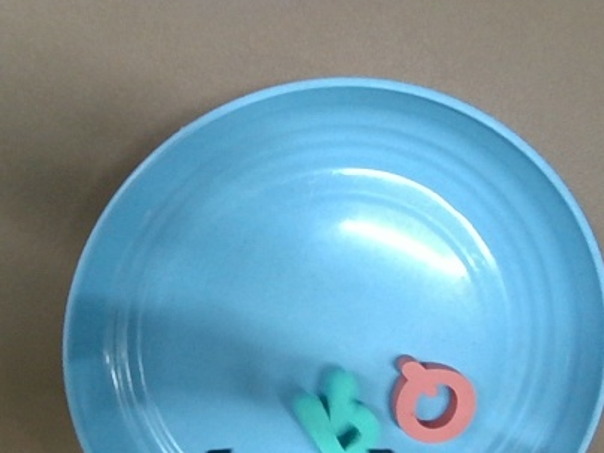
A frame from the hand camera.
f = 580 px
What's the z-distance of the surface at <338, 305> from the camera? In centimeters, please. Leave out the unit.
22.0
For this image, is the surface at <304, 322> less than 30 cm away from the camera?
Yes
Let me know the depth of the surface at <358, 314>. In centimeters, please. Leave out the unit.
22.0
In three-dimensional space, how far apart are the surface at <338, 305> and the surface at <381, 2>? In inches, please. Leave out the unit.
4.4
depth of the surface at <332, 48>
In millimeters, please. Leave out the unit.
215
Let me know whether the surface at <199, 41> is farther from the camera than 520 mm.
No
